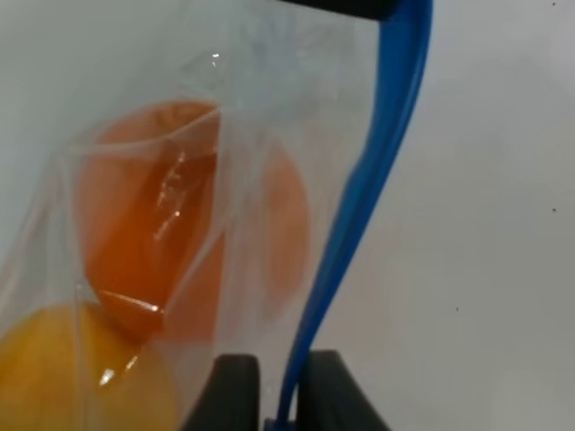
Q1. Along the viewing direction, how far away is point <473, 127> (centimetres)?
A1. about 28.8 centimetres

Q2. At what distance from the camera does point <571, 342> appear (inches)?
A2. about 9.7 inches

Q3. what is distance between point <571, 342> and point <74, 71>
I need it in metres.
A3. about 0.286 metres

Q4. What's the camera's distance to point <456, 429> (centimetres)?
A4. about 25.2 centimetres

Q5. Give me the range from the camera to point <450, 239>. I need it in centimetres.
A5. about 27.6 centimetres

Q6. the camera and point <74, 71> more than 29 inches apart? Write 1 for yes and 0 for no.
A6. 0

